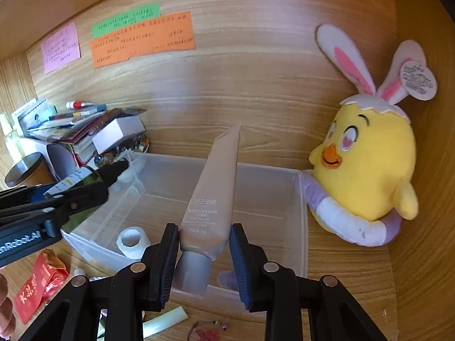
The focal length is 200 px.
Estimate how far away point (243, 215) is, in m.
0.272
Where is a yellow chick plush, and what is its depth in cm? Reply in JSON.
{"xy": [364, 167], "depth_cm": 14.7}
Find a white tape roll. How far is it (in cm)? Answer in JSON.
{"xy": [133, 241], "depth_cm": 22.8}
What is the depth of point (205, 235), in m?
0.114
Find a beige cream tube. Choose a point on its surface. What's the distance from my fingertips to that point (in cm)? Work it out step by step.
Where the fingertips would meet: pixel (203, 236), depth ≈ 12.9 cm
Beige cream tube: pixel (217, 189), depth ≈ 13.7 cm
Forward = object depth - fingertip depth = 13.7 - 12.9 = 0.8 cm
Right of the fingertips ≈ 1.0 cm
Down from the fingertips ≈ -3.1 cm
Total distance = sqrt(forward^2 + right^2 + down^2) = sqrt(0.8^2 + 1.0^2 + (-3.1)^2) = 3.4 cm
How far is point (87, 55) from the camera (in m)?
0.287
